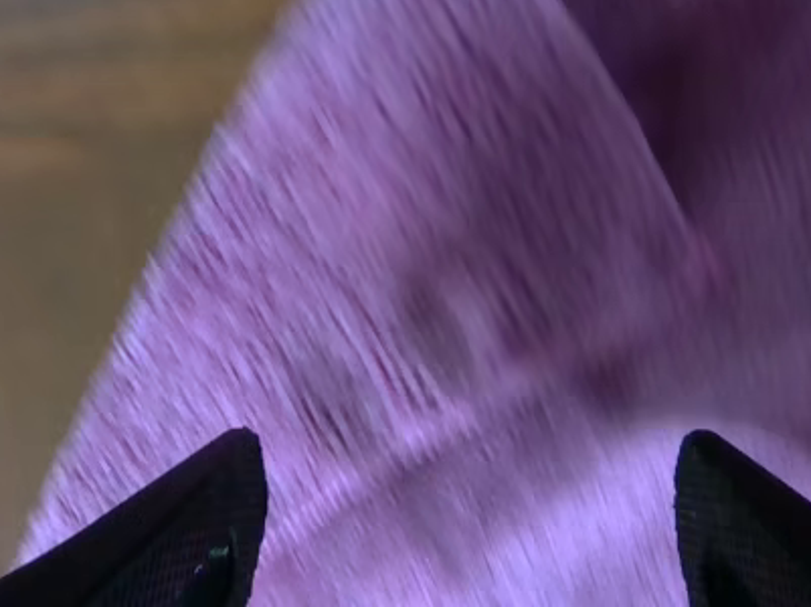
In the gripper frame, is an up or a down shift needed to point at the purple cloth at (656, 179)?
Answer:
up
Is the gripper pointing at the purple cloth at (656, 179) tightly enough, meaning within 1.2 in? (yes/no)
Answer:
no
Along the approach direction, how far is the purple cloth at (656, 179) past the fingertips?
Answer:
3.7 cm
